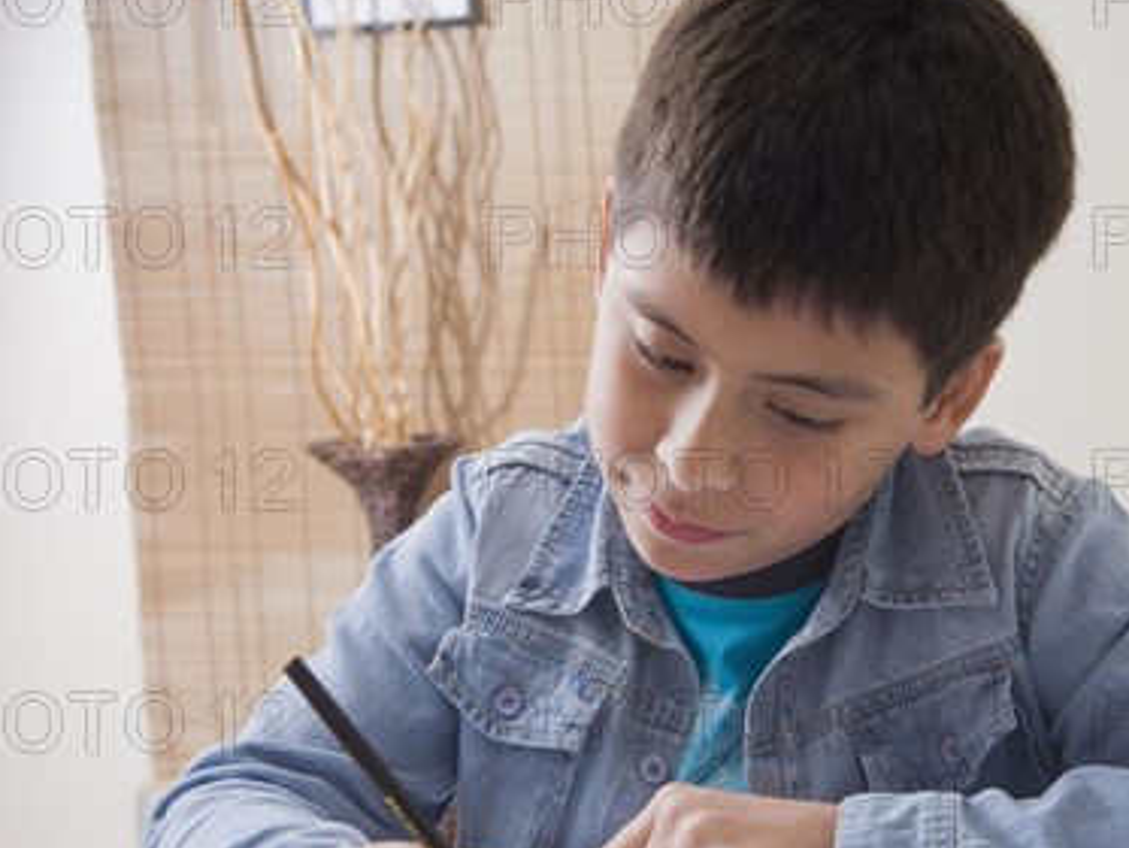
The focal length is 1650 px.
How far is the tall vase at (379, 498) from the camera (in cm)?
227.0
